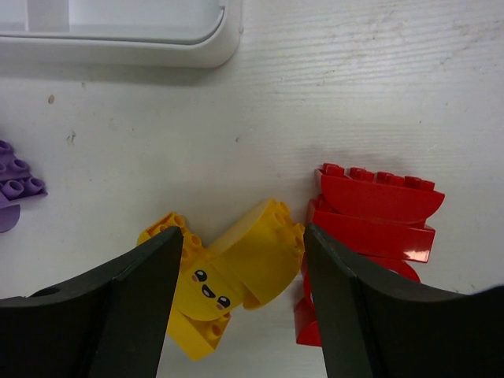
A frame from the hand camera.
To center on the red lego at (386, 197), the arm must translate right.
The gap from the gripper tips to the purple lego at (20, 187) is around 147 mm.
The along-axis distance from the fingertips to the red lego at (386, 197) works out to 18 mm.
